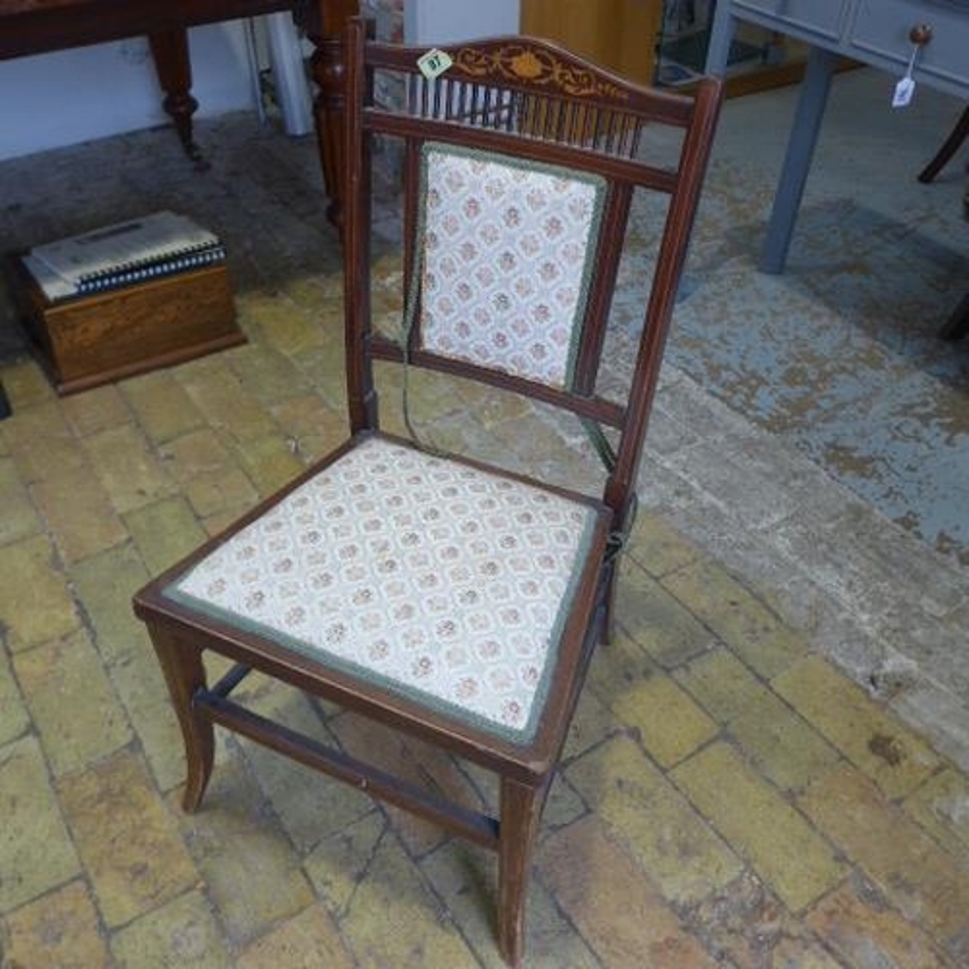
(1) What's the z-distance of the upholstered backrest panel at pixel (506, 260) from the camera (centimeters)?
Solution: 148.5
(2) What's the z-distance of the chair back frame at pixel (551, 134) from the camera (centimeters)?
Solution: 142.9
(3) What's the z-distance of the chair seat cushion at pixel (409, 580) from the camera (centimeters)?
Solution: 143.3
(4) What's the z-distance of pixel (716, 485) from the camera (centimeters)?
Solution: 211.2
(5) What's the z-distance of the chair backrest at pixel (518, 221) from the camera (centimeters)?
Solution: 145.7
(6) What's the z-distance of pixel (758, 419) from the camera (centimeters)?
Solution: 227.1
